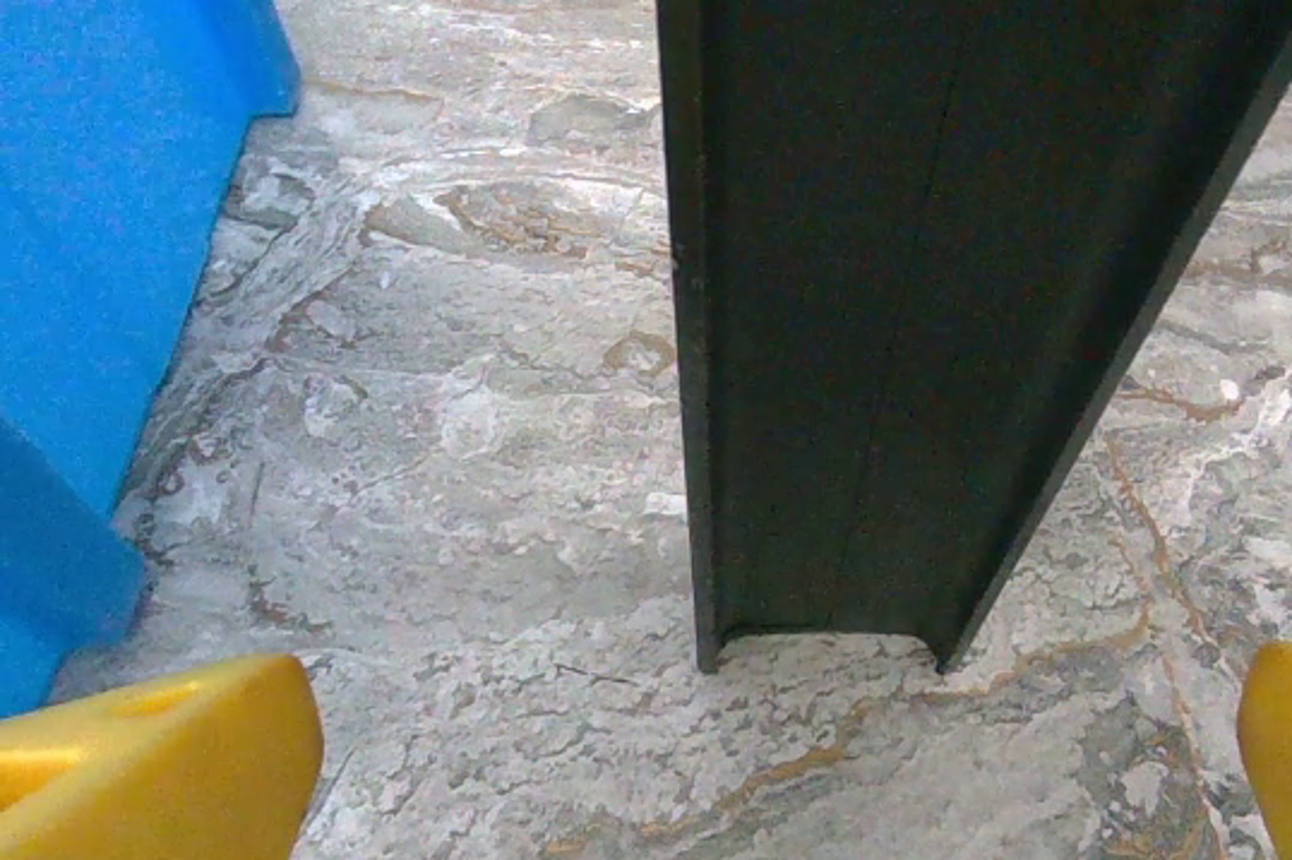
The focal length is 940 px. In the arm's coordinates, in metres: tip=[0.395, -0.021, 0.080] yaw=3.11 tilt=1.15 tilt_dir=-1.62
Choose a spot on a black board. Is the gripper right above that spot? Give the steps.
Black board: at (961, 198)
Where the gripper would land: (769, 846)
Gap right in the image ≈ 0.015 m
Gap up in the image ≈ 0.028 m
Image right, in the arm's axes = (cos(yaw), sin(yaw)) = (cos(3.11), sin(3.11)) = (-1.000, 0.032)
Image up, in the arm's axes = (-sin(yaw), cos(yaw)) = (-0.032, -1.000)
Move = gap right · image right + gap up · image up = 0.015 · (-1.000, 0.032) + 0.028 · (-0.032, -1.000) = (-0.016, -0.028) m
Goal = tip + move = (0.395, -0.021) + (-0.016, -0.028) = (0.379, -0.049) m
Distance to move = √((-0.016)² + (-0.028)²) = 0.032 m
Lined up (within 0.02 m)? 0.032 ≥ 0.02, so no
